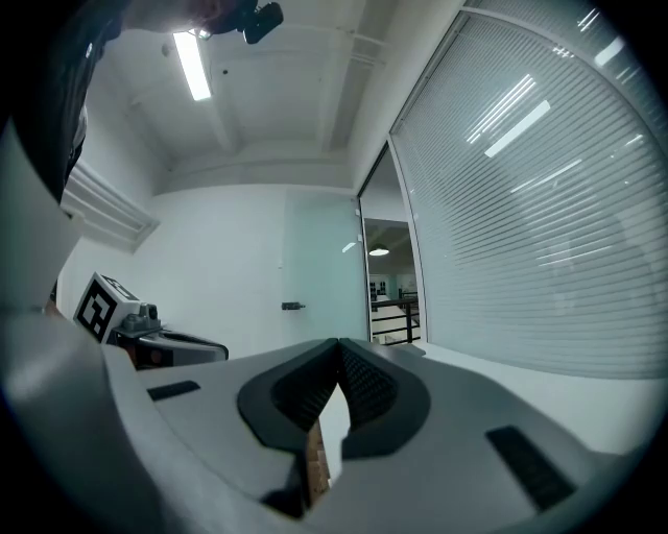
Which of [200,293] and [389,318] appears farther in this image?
[389,318]

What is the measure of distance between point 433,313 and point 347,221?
1.352 m

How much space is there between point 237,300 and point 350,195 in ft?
5.726

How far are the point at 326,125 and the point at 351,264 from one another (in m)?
1.875

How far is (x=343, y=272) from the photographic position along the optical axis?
1.645m

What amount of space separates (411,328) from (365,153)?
221.7 centimetres

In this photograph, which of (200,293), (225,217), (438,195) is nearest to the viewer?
(438,195)

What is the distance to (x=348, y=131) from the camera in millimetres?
1942

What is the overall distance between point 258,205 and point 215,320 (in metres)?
1.308

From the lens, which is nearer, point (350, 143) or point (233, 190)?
point (233, 190)

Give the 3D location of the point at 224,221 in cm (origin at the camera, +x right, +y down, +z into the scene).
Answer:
(-126.8, -45.0, 149.6)

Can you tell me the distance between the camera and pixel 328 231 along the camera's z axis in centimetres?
170.9

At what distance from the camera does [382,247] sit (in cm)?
357.6

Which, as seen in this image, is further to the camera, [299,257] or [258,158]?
[258,158]

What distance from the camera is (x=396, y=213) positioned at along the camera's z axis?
2191 millimetres

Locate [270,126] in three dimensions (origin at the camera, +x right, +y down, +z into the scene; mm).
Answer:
(-968, -1920, 1714)

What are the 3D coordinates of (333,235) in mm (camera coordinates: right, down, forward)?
(-63, -297, 1711)

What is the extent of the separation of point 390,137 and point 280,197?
4.273 feet

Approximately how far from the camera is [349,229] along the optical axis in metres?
1.769

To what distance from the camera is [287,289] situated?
1.489m

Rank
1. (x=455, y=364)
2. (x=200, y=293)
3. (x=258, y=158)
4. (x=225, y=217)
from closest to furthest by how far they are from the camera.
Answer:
1. (x=455, y=364)
2. (x=200, y=293)
3. (x=225, y=217)
4. (x=258, y=158)

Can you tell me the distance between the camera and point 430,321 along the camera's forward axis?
73.5cm

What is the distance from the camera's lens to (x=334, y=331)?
4.902 feet
